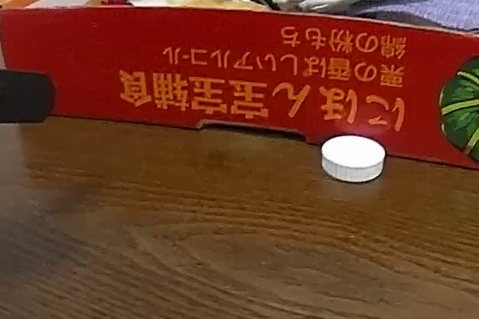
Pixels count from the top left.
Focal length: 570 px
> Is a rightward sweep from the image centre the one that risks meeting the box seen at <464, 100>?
yes
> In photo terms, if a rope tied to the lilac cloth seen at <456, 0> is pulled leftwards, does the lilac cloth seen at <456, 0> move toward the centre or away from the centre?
toward the centre
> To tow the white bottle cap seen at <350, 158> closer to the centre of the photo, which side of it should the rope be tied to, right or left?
left
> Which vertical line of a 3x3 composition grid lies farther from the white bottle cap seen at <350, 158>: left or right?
left
